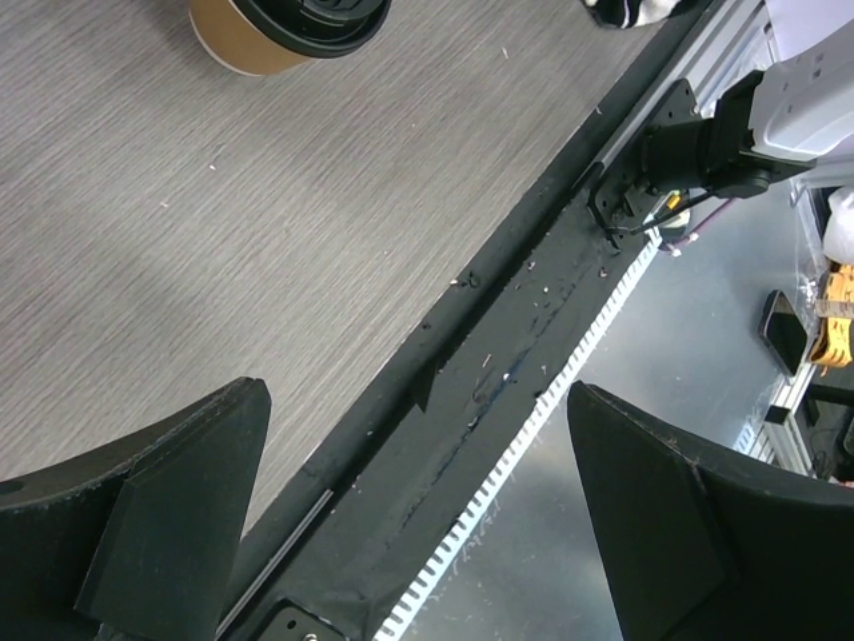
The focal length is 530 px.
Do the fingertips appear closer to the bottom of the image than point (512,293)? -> yes
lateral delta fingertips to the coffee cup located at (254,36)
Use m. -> left by 0.076
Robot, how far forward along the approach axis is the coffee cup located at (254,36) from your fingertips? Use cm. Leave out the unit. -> 17.5
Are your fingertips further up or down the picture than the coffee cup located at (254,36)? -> down
